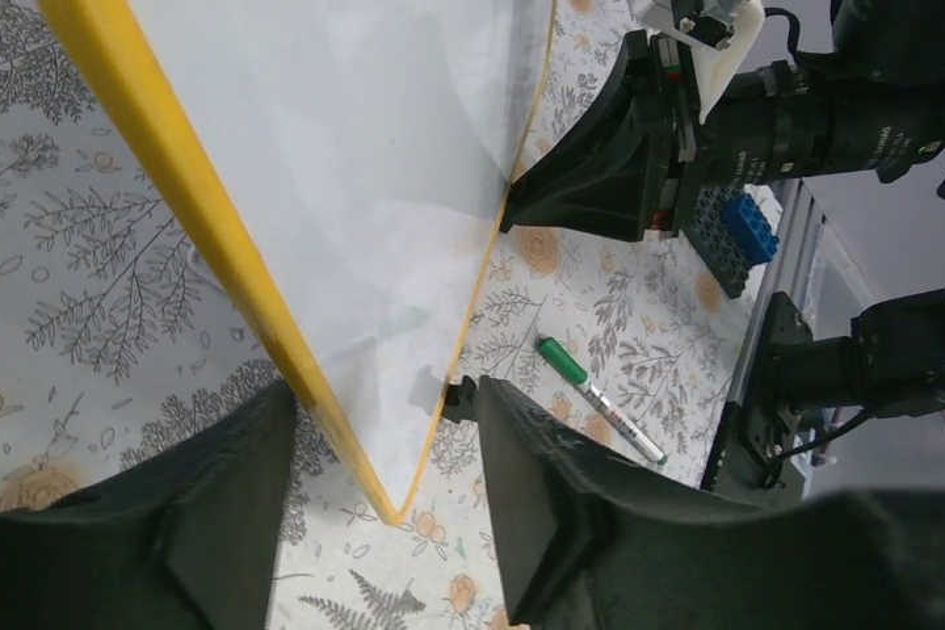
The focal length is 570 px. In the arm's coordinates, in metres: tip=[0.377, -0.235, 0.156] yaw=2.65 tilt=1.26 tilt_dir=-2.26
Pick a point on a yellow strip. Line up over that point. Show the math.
Yellow strip: at (95, 25)
Going straight down, the gripper lands at: (359, 402)
Offset right in the image ≈ -0.079 m
Offset up in the image ≈ 0.017 m
Image right, in the arm's axes = (cos(yaw), sin(yaw)) = (cos(2.65), sin(2.65)) = (-0.882, 0.472)
Image up, in the arm's axes = (-sin(yaw), cos(yaw)) = (-0.472, -0.882)
Move = offset right × image right + offset up × image up = -0.079 × (-0.882, 0.472) + 0.017 × (-0.472, -0.882) = (0.062, -0.052) m
New position = tip + move = (0.377, -0.235) + (0.062, -0.052) = (0.439, -0.287) m
Length of the move = √(0.062² + (-0.052)²) = 0.081 m
Lined up already (within 0.02 m)? 0.081 ≥ 0.02, so no
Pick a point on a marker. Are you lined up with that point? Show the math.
Marker: at (555, 355)
Going straight down, the gripper lands at: (359, 402)
Offset right in the image ≈ 0.209 m
Offset up in the image ≈ 0.071 m
Image right, in the arm's axes = (cos(yaw), sin(yaw)) = (cos(2.65), sin(2.65)) = (-0.882, 0.472)
Image up, in the arm's axes = (-sin(yaw), cos(yaw)) = (-0.472, -0.882)
Move = offset right × image right + offset up × image up = 0.209 × (-0.882, 0.472) + 0.071 × (-0.472, -0.882) = (-0.218, 0.036) m
New position = tip + move = (0.377, -0.235) + (-0.218, 0.036) = (0.159, -0.199) m
Length of the move = √((-0.218)² + 0.036²) = 0.221 m
Lined up (within 0.02 m)? 0.221 ≥ 0.02, so no
